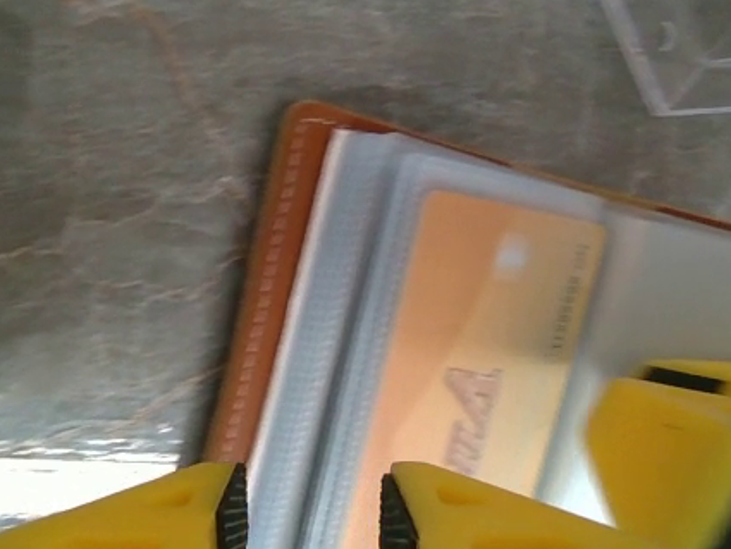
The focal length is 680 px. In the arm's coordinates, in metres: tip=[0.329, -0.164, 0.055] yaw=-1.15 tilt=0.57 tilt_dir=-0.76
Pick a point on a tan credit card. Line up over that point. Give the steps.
Tan credit card: at (503, 274)
Where the gripper would land: (197, 374)
Offset right in the picture ≈ 0.060 m
Offset up in the picture ≈ 0.015 m
Picture right, in the arm's axes = (cos(yaw), sin(yaw)) = (cos(-1.15), sin(-1.15)) = (0.408, -0.913)
Picture up, in the arm's axes = (-sin(yaw), cos(yaw)) = (0.913, 0.408)
Move = offset right · picture right + offset up · picture up = 0.060 · (0.408, -0.913) + 0.015 · (0.913, 0.408) = (0.038, -0.049) m
New position = tip + move = (0.329, -0.164) + (0.038, -0.049) = (0.367, -0.213) m
Length of the move = √(0.038² + (-0.049)²) = 0.062 m
Already lined up (within 0.02 m)? 0.062 ≥ 0.02, so no
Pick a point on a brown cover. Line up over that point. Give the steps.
Brown cover: at (310, 121)
Where the gripper would land: (197, 374)
Offset right in the picture ≈ 0.023 m
Offset up in the picture ≈ 0.048 m
Picture right, in the arm's axes = (cos(yaw), sin(yaw)) = (cos(-1.15), sin(-1.15)) = (0.408, -0.913)
Picture up, in the arm's axes = (-sin(yaw), cos(yaw)) = (0.913, 0.408)
Move = offset right · picture right + offset up · picture up = 0.023 · (0.408, -0.913) + 0.048 · (0.913, 0.408) = (0.053, -0.001) m
New position = tip + move = (0.329, -0.164) + (0.053, -0.001) = (0.382, -0.165) m
Length of the move = √(0.053² + (-0.001)²) = 0.053 m
Already lined up (within 0.02 m)? 0.053 ≥ 0.02, so no
